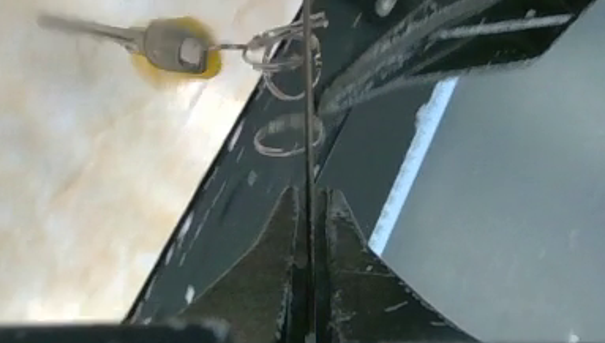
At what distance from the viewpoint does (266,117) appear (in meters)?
0.43

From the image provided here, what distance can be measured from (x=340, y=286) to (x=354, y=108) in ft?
1.23

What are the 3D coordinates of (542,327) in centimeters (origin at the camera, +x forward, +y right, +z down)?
(52.6, 18.2, 11.7)

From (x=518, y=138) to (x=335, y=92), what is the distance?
37.7 centimetres

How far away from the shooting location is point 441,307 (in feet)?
1.59

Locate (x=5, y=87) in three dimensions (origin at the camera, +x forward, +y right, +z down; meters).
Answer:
(0.365, -0.159, -0.045)

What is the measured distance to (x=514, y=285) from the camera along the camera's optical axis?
1.690 ft

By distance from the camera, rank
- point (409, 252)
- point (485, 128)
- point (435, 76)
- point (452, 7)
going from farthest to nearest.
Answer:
point (485, 128)
point (409, 252)
point (435, 76)
point (452, 7)

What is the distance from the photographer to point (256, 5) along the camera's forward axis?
1.429 ft

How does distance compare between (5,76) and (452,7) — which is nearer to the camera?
(452,7)

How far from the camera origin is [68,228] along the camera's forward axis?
0.38 m

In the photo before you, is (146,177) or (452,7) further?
(146,177)

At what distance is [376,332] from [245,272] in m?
0.03

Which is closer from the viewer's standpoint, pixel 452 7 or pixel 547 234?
pixel 452 7

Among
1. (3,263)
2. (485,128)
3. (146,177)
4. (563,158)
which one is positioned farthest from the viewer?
(563,158)

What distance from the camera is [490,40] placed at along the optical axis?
19.4cm

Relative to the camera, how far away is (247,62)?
0.43m

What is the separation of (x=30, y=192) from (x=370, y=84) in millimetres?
249

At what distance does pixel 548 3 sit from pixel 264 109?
26.5 cm

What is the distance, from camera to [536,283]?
1.724 ft

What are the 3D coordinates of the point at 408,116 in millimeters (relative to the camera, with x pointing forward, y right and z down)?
(480, 75, -40)

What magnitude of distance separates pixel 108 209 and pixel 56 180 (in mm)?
32

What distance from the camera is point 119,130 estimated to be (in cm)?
39.3
